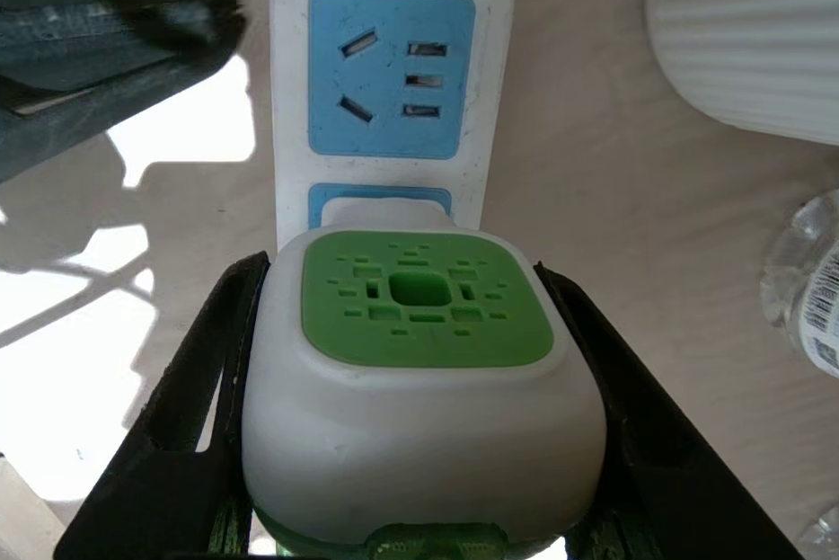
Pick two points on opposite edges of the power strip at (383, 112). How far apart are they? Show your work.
True span ~ 5.4 cm
Endpoints: (272, 112), (497, 112)
Span in pixels = 497 - 272 = 225 px
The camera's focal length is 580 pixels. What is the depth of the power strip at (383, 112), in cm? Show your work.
Distance = focal length * true span / span in pixels = 580 * 5.4 / 225 = 13.9 cm
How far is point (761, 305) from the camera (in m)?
0.227
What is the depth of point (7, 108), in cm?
11.5
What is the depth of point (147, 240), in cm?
19.0
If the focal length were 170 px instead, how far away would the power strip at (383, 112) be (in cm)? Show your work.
Distance = focal length * true span / span in pixels = 170 * 5.4 / 225 = 4.1 cm
